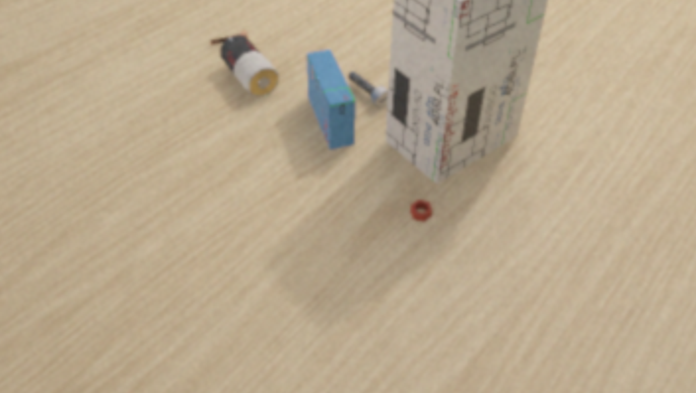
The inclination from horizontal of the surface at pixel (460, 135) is 90 degrees.
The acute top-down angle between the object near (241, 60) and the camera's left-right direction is 58 degrees.
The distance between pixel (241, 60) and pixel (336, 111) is 12.6 cm.
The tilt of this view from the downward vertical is 43 degrees.
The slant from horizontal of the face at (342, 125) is 90 degrees.
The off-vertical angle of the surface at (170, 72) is 90 degrees.
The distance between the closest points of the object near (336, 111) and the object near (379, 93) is 2.0 cm.
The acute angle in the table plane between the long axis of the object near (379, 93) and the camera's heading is 40 degrees.
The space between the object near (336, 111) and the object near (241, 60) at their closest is 2.9 cm.
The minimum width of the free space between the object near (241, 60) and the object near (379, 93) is 6.5 cm.
